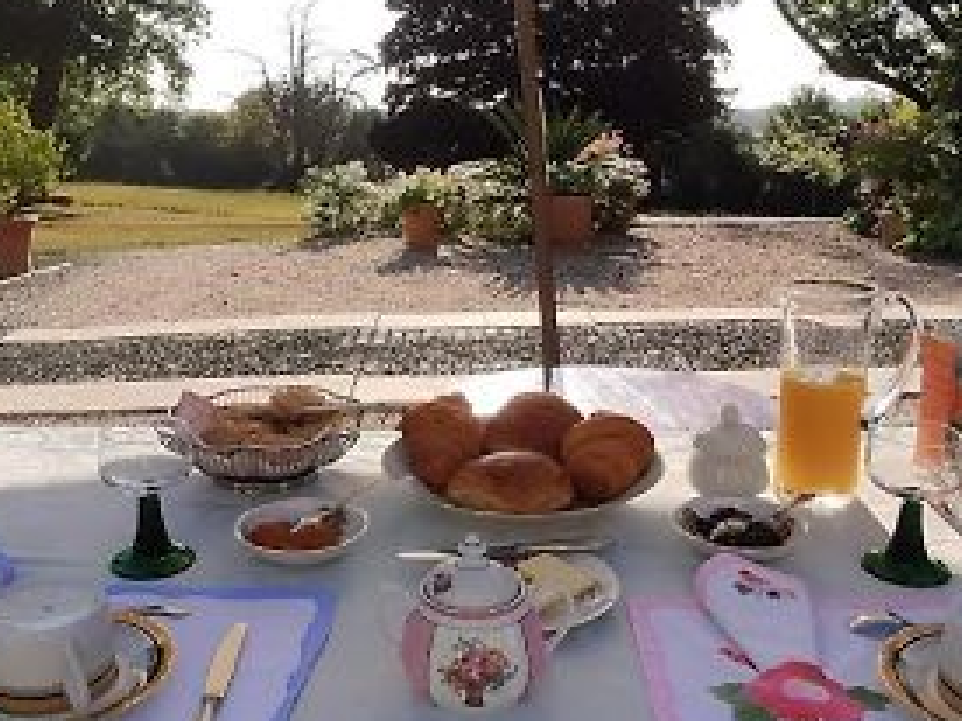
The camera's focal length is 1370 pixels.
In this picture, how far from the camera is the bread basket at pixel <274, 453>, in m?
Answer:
Around 1.237 m.
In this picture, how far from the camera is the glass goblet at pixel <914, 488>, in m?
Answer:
Around 1.138 m.
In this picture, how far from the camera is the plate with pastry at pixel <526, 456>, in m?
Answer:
Around 1.149 m.
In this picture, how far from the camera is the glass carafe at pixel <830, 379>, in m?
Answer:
Around 1.205 m.
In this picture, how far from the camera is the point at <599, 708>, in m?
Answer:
Around 0.897 m.
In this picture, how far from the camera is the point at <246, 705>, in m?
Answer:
Around 0.902 m.
